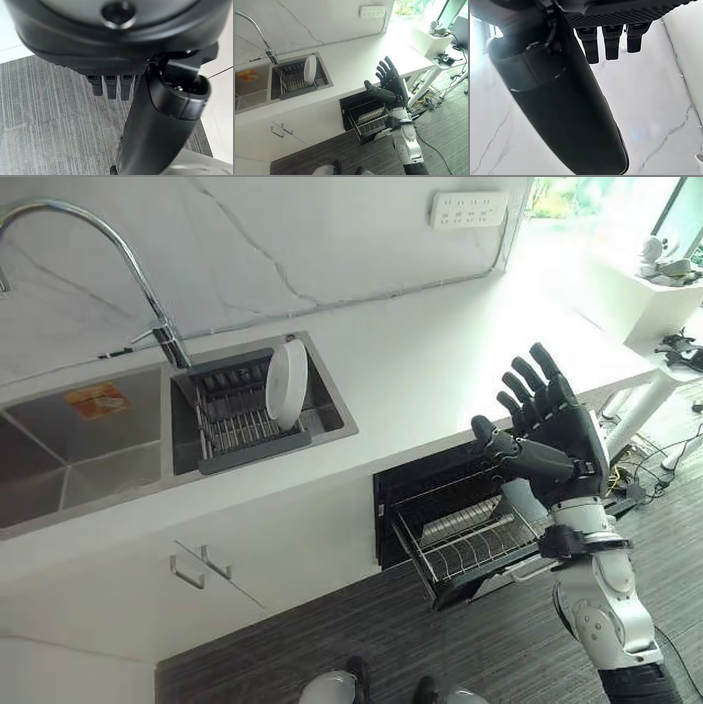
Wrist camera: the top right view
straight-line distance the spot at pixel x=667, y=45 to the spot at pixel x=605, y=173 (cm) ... 68.8
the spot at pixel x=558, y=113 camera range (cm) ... 6.5
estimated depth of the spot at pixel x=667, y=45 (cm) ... 66.3
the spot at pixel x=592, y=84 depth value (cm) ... 6.8
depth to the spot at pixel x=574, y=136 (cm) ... 7.1
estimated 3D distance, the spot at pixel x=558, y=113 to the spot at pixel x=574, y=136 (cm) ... 1.3
